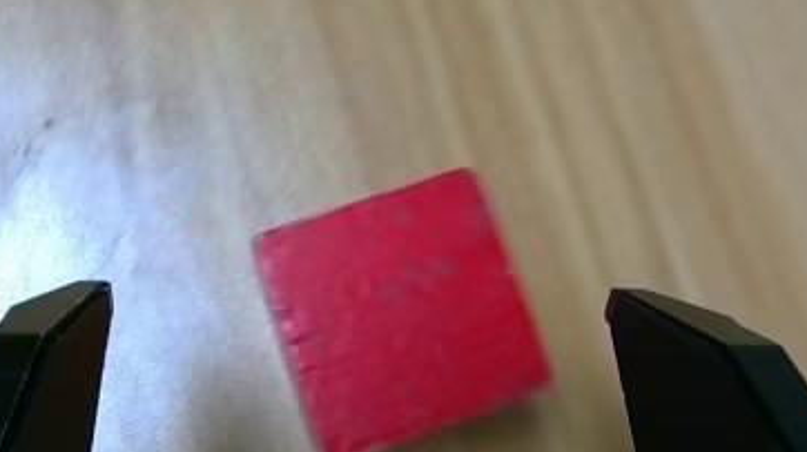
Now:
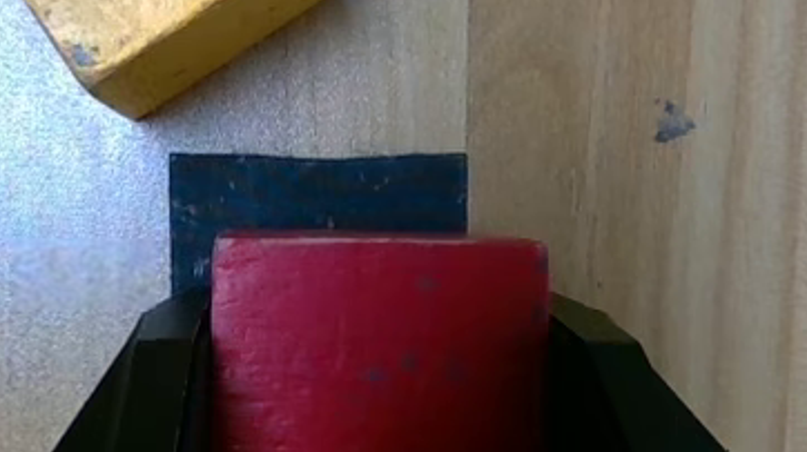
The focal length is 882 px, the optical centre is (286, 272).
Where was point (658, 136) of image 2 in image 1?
out of view
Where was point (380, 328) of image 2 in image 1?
out of view
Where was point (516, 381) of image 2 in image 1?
out of view
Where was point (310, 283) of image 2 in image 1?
out of view
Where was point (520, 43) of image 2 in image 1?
out of view
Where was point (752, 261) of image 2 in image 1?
out of view
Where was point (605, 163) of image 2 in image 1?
out of view
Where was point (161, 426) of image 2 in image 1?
on the gripper
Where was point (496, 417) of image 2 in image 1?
out of view
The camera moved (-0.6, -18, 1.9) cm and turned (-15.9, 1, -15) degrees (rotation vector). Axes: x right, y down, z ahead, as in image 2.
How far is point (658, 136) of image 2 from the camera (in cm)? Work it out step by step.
Match in image 1: out of view, so can't triangulate
Depth by eye ≈ 14.7 cm
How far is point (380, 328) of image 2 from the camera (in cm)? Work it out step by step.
Match in image 1: out of view, so can't triangulate
Depth by eye ≈ 11.0 cm
